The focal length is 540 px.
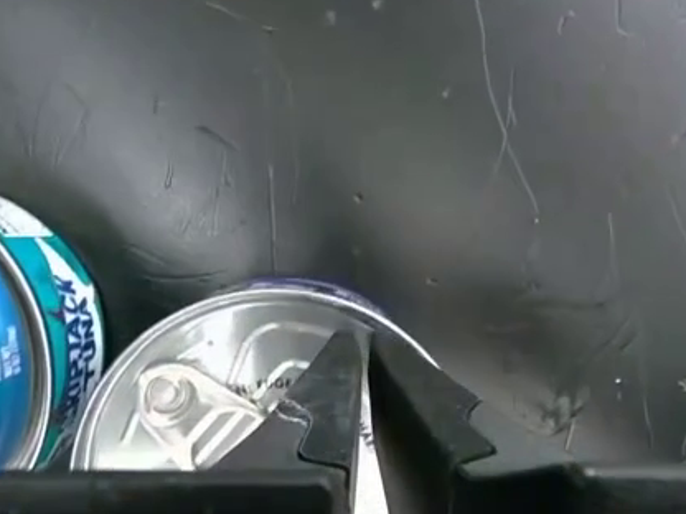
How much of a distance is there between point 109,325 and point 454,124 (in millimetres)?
107

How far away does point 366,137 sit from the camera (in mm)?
143

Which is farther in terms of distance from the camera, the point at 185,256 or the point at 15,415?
the point at 185,256

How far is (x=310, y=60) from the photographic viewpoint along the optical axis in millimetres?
141

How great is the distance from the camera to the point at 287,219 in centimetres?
14.3

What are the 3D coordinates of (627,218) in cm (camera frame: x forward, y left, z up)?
(14.6, -7.6, 1.0)

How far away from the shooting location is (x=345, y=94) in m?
0.142

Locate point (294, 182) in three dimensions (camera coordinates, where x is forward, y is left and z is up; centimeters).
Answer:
(14.2, 1.3, 2.0)

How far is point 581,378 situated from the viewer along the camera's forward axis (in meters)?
0.147

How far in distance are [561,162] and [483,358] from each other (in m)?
0.056

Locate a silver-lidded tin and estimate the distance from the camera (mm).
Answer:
(210, 407), 114 mm

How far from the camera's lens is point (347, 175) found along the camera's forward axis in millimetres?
143

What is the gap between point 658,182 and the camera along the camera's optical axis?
0.146 m

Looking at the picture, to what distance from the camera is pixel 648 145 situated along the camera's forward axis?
0.145 m

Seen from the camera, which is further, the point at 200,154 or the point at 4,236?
the point at 200,154

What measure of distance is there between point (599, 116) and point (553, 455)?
11.1 centimetres

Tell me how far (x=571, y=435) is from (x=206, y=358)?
0.101 metres
